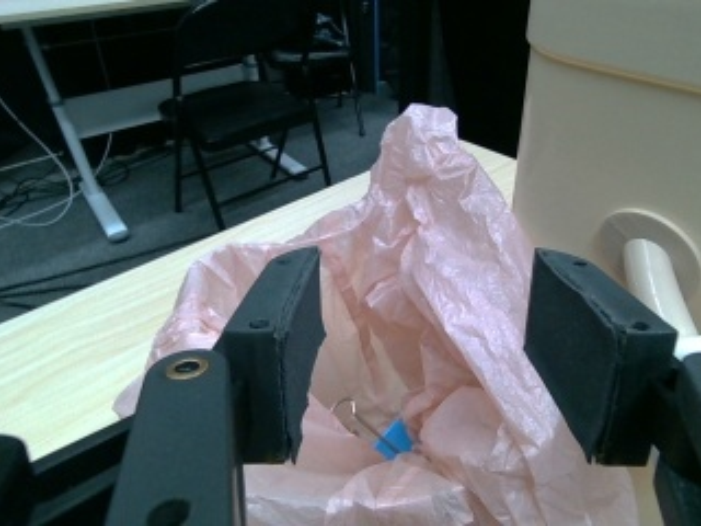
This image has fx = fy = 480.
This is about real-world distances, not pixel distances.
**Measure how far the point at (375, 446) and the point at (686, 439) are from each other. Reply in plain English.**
Around 26.8 cm, point to point.

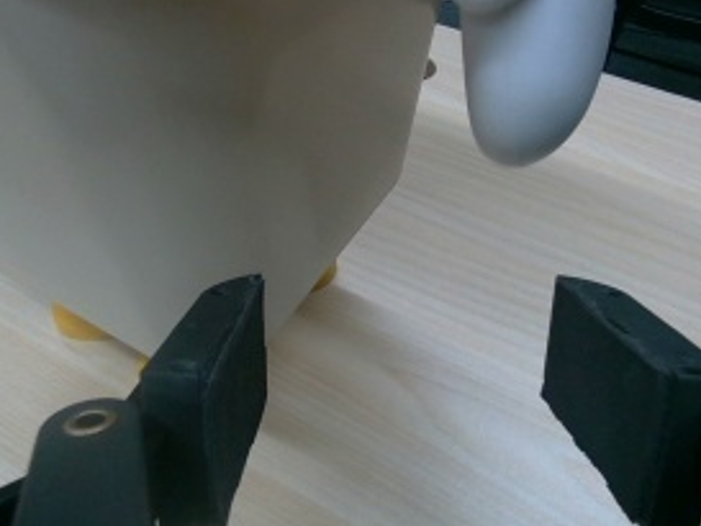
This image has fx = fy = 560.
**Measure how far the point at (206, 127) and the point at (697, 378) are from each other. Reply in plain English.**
Around 9.3 cm, point to point.

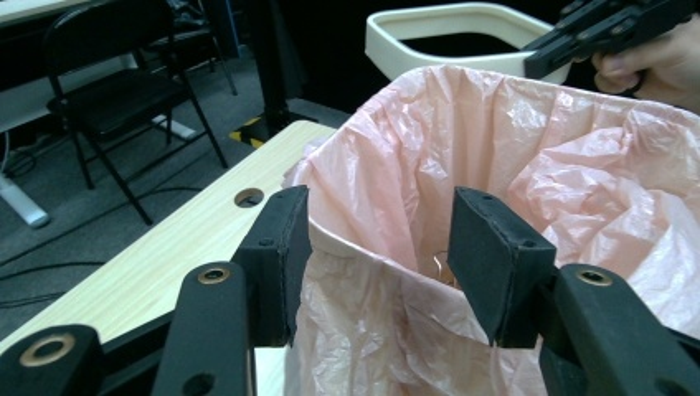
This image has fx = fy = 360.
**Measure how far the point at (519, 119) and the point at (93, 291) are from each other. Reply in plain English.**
Around 54.3 cm, point to point.

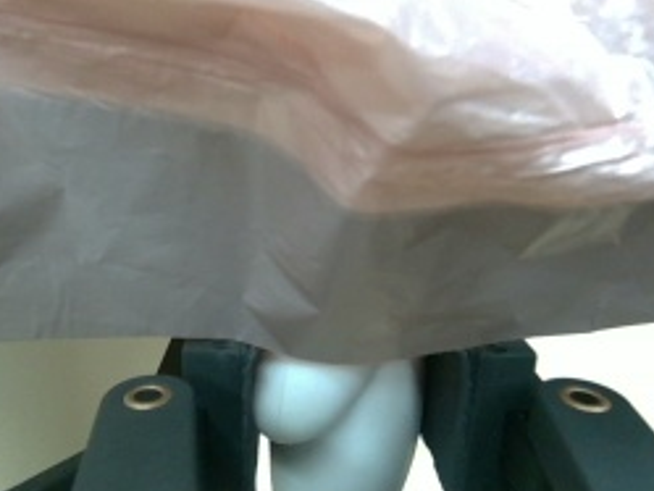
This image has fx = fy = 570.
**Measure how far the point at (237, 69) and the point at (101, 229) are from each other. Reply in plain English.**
Around 2.4 cm, point to point.

